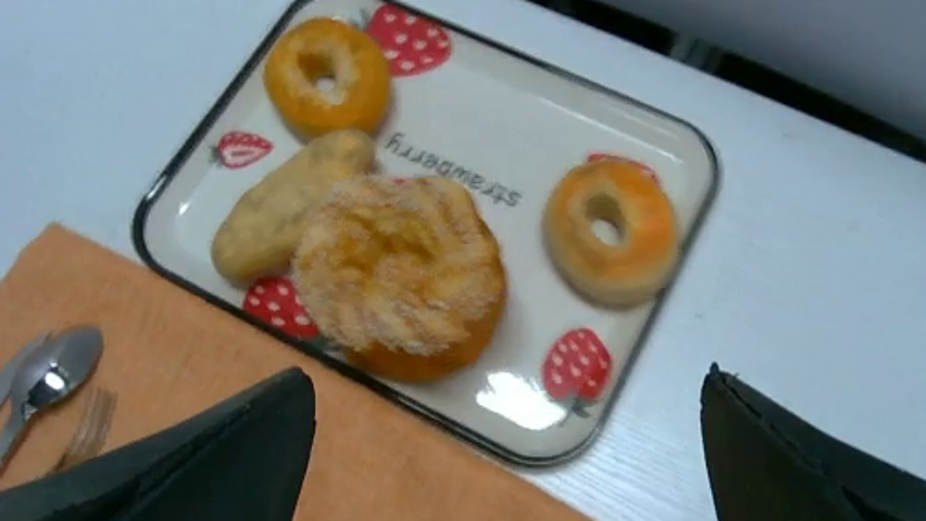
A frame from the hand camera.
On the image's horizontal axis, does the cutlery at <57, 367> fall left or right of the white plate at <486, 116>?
Left

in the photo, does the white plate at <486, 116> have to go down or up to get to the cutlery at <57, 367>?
Down

